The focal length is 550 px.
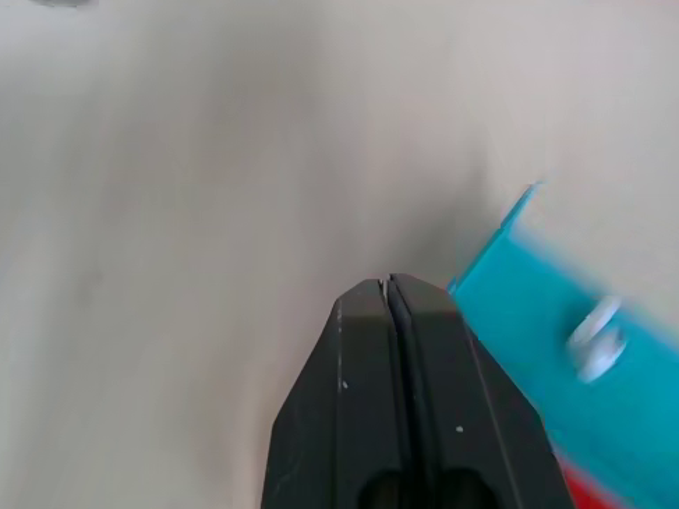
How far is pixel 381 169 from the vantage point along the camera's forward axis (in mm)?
227

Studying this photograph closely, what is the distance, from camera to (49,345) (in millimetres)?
189

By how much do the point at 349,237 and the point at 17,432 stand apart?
0.129m

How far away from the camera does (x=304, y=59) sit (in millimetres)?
251

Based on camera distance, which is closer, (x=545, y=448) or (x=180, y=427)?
(x=545, y=448)

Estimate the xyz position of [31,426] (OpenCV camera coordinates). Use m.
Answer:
(-0.099, 0.055, 0.178)

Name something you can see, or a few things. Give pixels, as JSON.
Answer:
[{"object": "white bud", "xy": [597, 333]}, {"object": "blue tray", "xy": [675, 417]}]

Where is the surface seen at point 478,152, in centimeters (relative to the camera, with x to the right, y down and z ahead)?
(5.9, -4.3, 23.0)

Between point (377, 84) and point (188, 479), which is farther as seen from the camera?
point (377, 84)

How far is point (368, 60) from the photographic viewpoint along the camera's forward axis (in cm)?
25.4

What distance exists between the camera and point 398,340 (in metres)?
0.074

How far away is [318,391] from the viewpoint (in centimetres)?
6.5

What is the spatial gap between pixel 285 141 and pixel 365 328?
6.69 inches

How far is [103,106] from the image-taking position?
0.761 feet

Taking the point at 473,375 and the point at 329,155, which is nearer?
the point at 473,375

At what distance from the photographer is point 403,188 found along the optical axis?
0.222 metres

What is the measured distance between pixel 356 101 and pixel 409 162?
3.9 centimetres

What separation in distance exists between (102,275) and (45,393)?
4.4cm
